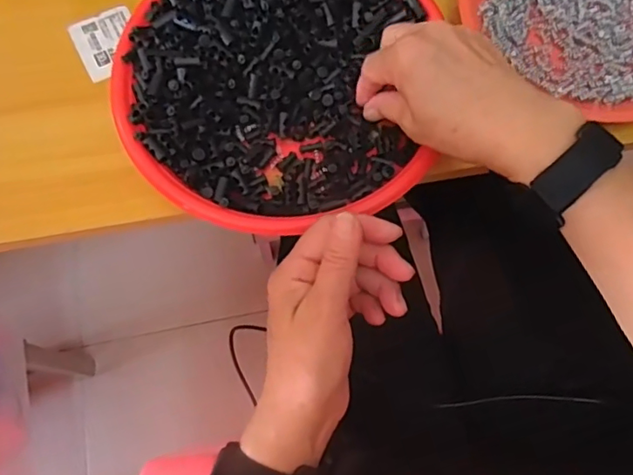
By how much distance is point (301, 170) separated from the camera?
39.3 cm

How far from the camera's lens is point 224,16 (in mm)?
398

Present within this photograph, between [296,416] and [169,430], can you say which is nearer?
[296,416]

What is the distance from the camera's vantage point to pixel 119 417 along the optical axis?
2.935ft

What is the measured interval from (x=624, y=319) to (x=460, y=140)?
14.0 cm

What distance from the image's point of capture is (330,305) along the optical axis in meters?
0.298

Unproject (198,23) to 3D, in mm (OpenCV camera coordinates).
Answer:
(-82, -151, 399)

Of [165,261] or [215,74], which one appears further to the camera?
[165,261]

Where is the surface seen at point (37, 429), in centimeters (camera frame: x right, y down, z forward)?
(-37.8, 26.3, 77.6)

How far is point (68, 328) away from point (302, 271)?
2.302ft

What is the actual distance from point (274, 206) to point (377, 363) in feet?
0.705

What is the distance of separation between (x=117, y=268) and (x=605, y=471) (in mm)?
782

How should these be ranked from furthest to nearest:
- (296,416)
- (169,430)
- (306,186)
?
(169,430) → (306,186) → (296,416)

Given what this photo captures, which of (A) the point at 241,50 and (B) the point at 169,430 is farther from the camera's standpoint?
(B) the point at 169,430

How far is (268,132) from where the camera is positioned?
40.0 cm

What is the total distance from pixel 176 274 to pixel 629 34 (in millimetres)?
776

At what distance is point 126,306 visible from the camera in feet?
3.097

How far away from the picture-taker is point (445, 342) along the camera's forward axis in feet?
1.690

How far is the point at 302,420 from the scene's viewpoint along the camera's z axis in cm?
28.8

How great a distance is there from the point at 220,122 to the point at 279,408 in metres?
0.204

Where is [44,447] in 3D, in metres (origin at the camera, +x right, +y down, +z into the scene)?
(-0.372, 0.290, 0.780)

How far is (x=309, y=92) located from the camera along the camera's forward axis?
40.2 centimetres

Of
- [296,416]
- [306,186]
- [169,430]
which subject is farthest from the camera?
[169,430]
